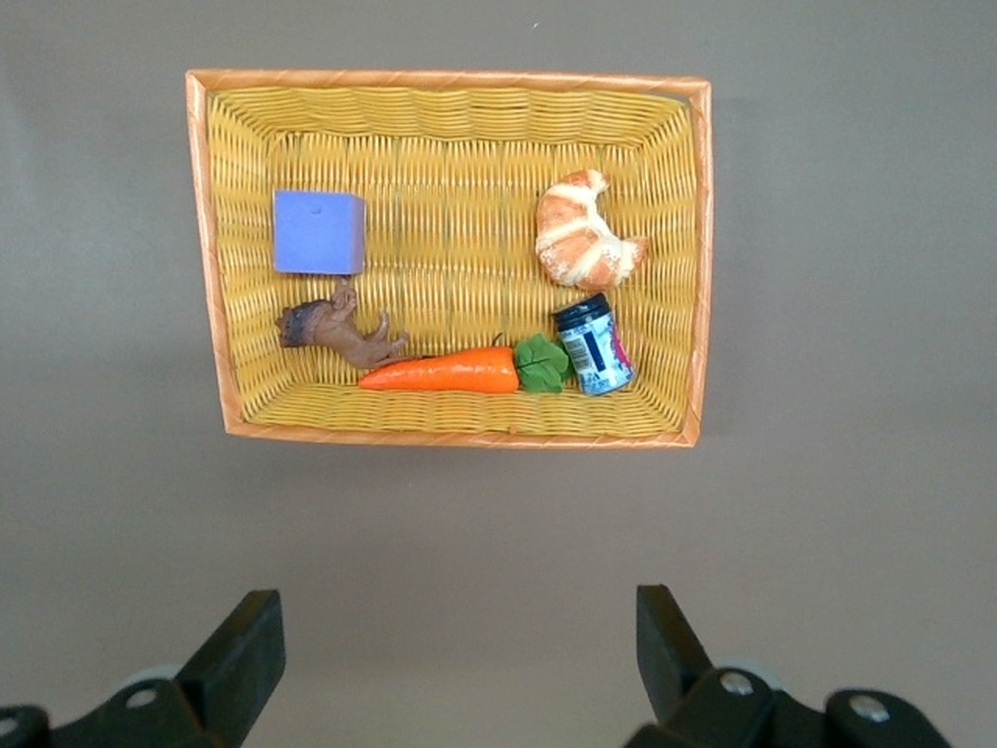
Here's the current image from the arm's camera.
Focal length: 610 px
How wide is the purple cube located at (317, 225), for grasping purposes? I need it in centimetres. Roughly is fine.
My estimate is 7 centimetres.

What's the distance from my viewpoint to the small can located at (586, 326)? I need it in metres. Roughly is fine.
Looks like 0.49 metres.

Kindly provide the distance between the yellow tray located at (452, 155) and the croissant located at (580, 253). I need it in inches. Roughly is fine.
I get 5 inches.

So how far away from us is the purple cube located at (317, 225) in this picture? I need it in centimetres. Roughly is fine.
It's about 46 centimetres away.

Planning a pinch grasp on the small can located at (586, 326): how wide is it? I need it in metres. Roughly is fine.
Roughly 0.04 metres.

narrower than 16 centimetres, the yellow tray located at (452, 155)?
no

